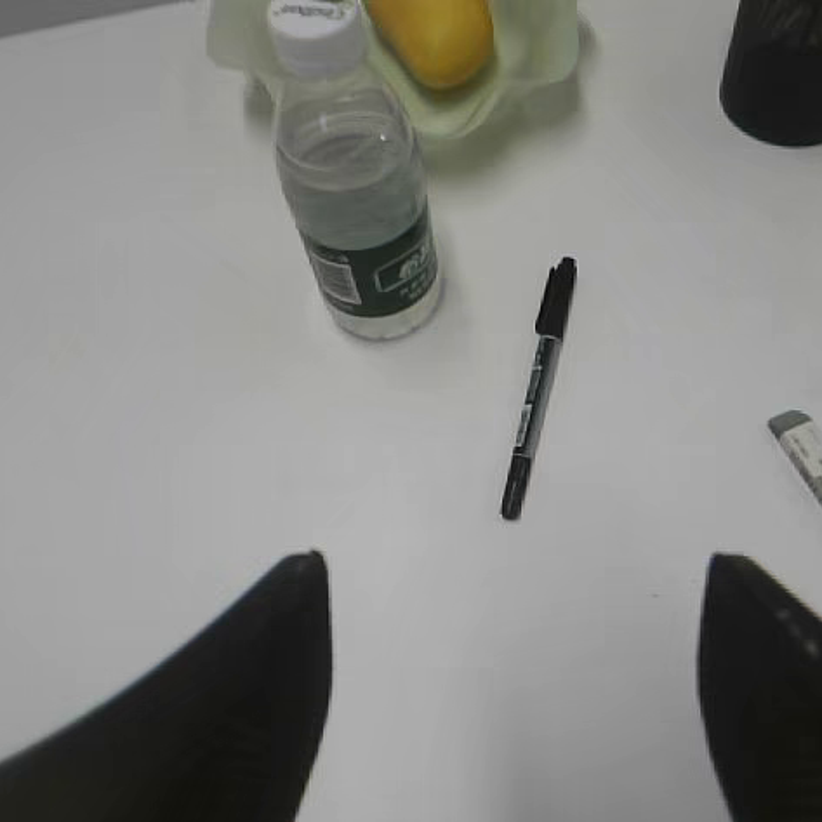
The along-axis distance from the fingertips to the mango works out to 16 inches.
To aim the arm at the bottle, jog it 2 inches left and 2 inches up.
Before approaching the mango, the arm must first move 1 inch left and 3 inches up.
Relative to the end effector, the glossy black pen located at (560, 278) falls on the right.
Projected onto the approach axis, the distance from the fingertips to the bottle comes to 9 inches.
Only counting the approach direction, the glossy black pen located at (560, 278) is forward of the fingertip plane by 12 inches.
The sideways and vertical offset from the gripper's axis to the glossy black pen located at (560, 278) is 1 inch right and 1 inch down.
